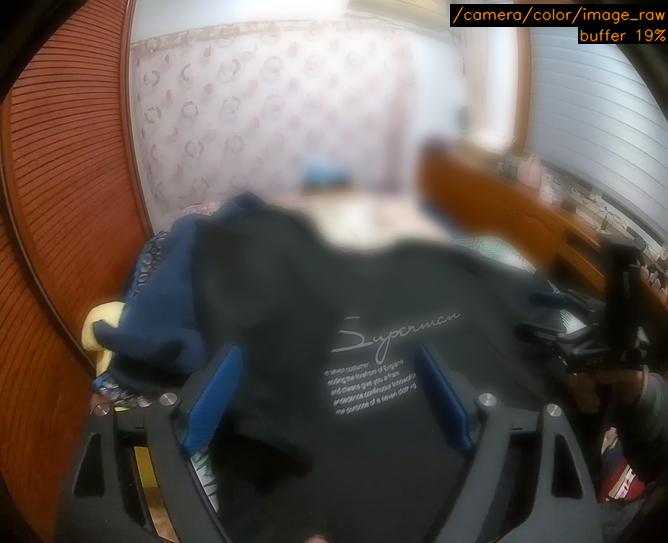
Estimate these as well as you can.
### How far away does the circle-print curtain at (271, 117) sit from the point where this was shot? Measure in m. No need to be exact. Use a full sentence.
Judging by eye, the circle-print curtain at (271, 117) is 1.6 m from the camera.

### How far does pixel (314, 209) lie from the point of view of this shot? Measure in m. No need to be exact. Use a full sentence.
Looking through the camera, pixel (314, 209) is about 1.2 m away.

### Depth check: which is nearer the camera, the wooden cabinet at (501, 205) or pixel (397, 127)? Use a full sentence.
Of pixel (397, 127) and the wooden cabinet at (501, 205), the one nearer the lens is the wooden cabinet at (501, 205).

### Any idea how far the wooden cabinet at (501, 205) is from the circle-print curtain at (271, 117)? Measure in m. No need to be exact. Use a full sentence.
As the crow flies, the wooden cabinet at (501, 205) to the circle-print curtain at (271, 117) is 1.7 m.

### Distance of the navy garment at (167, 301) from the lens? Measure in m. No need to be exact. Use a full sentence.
The range from the camera to the navy garment at (167, 301) is 0.2 m.

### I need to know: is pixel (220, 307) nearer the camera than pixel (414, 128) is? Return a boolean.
True

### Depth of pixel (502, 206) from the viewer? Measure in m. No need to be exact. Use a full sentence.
The picture puts pixel (502, 206) at a depth of 1.3 m.

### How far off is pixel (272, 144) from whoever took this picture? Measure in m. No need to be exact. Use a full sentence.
Judging by eye, pixel (272, 144) is 1.7 m from the camera.

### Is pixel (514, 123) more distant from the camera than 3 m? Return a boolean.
False

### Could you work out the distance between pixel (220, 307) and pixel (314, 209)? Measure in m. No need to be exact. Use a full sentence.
The distance separating pixel (220, 307) and pixel (314, 209) is roughly 1.1 m.

